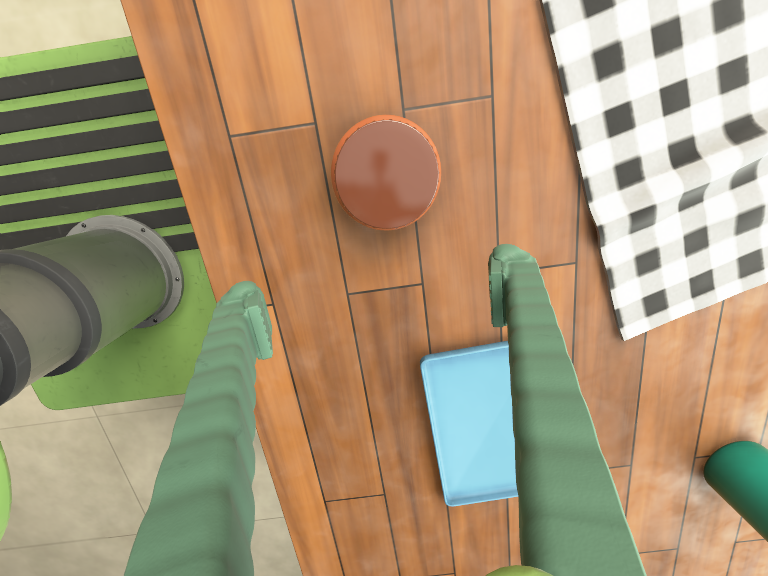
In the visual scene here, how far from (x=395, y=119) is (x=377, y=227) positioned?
0.291 feet

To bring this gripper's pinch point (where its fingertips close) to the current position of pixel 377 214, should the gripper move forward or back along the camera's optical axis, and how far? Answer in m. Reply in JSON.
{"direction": "forward", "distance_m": 0.056}

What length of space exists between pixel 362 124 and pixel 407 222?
88 millimetres

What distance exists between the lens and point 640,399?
0.429 meters

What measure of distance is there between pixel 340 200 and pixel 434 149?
0.090 meters

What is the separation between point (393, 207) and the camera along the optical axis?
0.288 m

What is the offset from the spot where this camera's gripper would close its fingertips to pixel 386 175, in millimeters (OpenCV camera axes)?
(6, -90, 46)

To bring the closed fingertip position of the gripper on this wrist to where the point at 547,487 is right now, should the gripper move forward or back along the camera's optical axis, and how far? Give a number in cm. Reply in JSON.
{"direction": "back", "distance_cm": 16.3}

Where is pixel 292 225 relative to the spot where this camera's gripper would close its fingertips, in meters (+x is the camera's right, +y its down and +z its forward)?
(-0.086, -0.064, 0.121)

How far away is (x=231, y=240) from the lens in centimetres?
35.9

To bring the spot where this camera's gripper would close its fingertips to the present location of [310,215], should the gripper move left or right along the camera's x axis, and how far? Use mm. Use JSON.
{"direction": "left", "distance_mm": 68}

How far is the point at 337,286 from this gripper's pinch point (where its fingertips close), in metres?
0.150

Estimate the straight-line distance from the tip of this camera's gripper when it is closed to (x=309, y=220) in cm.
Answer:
15.5

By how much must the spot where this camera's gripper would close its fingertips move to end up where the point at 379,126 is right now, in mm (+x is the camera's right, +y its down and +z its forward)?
(1, -123, 34)

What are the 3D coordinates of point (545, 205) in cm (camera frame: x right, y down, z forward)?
(15.8, -8.1, 35.2)

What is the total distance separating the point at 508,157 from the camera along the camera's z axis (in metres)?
0.337

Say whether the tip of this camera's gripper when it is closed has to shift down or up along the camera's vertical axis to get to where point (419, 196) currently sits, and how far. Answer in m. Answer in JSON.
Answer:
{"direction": "up", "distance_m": 0.075}

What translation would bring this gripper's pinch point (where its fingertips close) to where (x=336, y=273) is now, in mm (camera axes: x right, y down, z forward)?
(-45, -18, 138)

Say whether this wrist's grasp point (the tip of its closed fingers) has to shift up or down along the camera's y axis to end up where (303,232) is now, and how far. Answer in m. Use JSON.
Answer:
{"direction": "up", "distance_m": 0.058}

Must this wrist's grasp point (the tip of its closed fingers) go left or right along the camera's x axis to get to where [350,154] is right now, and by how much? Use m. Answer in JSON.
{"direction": "left", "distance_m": 0.021}
